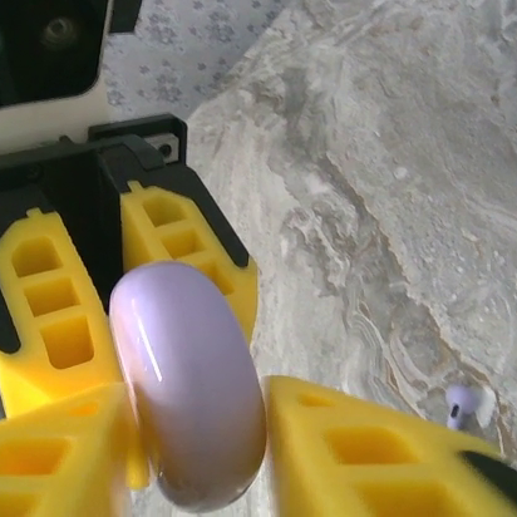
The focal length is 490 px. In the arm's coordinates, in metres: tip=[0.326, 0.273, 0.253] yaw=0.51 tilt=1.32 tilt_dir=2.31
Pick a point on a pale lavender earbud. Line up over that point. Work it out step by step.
Pale lavender earbud: pixel (461, 398)
Spot straight below the gripper: (196, 401)
Error right in the image ~ -0.006 m (as if seen from straight overhead; perspective puts the point's pixel right of the landing spot)
Error up in the image ~ 0.077 m
Image right, in the arm's axes = (cos(yaw), sin(yaw)) = (cos(0.51), sin(0.51)) = (0.873, 0.488)
Image up, in the arm's axes = (-sin(yaw), cos(yaw)) = (-0.488, 0.873)
Move = error right * image right + error up * image up = -0.006 * (0.873, 0.488) + 0.077 * (-0.488, 0.873) = (-0.043, 0.064) m
New position = tip + move = (0.326, 0.273) + (-0.043, 0.064) = (0.283, 0.337) m
Distance to move = sqrt((-0.043)**2 + 0.064**2) = 0.077 m
Already lined up (within 0.02 m)? 0.077 >= 0.02, so no
